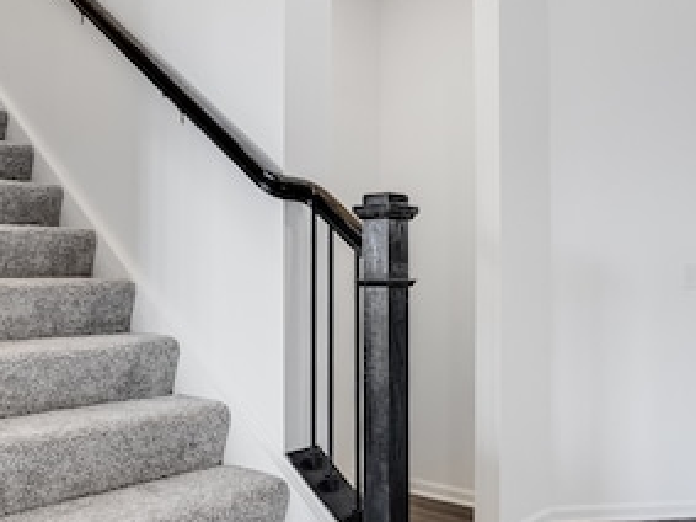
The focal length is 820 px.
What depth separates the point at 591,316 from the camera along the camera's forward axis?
12.5 ft

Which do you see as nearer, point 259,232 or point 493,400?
point 259,232

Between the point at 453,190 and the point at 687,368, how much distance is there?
1435 mm

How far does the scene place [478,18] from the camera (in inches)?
139

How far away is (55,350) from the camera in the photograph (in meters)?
2.44

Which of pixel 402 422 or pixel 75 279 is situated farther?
pixel 75 279

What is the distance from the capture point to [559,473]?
3.78 metres

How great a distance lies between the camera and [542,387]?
12.1ft

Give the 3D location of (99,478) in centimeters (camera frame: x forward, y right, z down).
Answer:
(220, -66, 59)

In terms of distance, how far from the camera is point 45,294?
271 cm

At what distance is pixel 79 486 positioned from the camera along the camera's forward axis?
2.16 metres

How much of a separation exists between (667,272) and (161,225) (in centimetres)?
239

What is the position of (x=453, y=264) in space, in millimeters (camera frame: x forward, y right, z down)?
(4236, 555, 24)

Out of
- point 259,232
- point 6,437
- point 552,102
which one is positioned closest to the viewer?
point 6,437

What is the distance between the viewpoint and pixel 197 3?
2722mm

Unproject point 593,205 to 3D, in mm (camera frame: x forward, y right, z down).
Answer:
(3840, 1169, -259)

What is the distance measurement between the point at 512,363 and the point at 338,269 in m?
1.00

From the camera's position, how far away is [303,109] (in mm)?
2514

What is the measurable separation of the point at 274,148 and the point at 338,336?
1.69 metres

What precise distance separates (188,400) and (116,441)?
377 millimetres

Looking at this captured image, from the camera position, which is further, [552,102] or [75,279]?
[552,102]

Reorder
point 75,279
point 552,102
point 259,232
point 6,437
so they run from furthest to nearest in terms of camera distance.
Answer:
point 552,102 → point 75,279 → point 259,232 → point 6,437

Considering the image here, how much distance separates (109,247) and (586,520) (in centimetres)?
248
